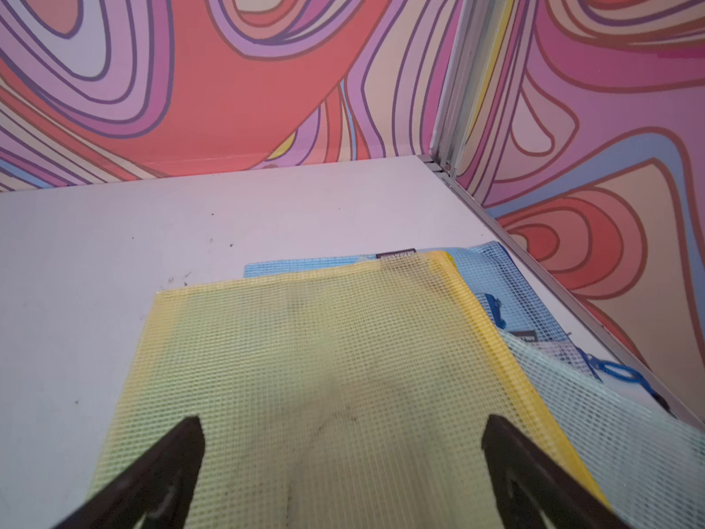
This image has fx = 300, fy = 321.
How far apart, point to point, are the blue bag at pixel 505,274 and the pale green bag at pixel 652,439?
roughly 13.5 cm
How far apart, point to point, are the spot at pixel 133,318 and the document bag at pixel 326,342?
roughly 14.7 cm
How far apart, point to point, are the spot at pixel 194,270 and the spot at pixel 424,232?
roughly 22.8 cm
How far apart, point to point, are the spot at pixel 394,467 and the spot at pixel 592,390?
roughly 13.2 cm
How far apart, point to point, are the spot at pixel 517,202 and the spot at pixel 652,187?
roughly 14.3 cm
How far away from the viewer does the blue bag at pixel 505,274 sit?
I'd estimate 26.9 cm.
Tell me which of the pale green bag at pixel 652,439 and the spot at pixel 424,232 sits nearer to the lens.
Pretty sure it's the pale green bag at pixel 652,439.
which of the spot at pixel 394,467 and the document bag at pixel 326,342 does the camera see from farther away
The document bag at pixel 326,342 is the farther one.
